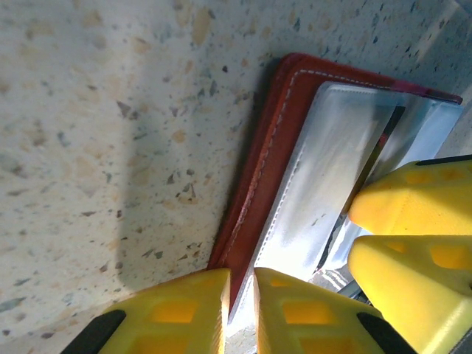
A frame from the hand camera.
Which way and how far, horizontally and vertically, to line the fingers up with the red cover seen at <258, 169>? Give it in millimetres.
4 to the right, 41 up
